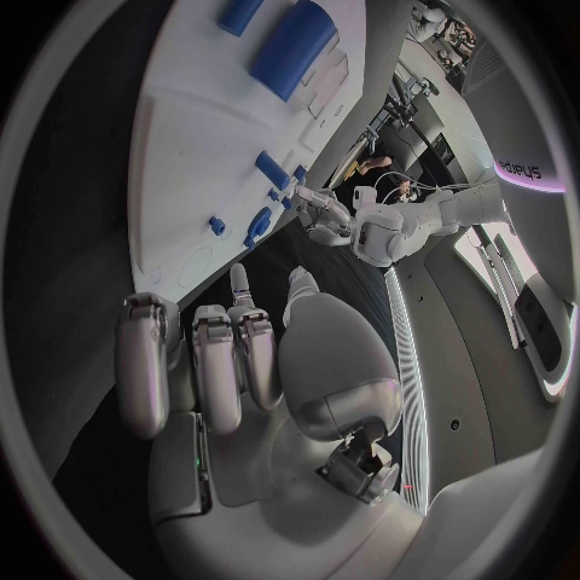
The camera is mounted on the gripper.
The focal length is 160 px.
The depth at the spot at (372, 295) is 1827 mm.
The depth at the spot at (354, 280) is 1649 mm.
The depth at the spot at (319, 122) is 201 mm.
The depth at the spot at (199, 293) is 301 mm.
The depth at the spot at (416, 313) is 1570 mm.
The depth at the spot at (206, 228) is 154 mm.
The spot at (166, 191) has a depth from the camera of 80 mm.
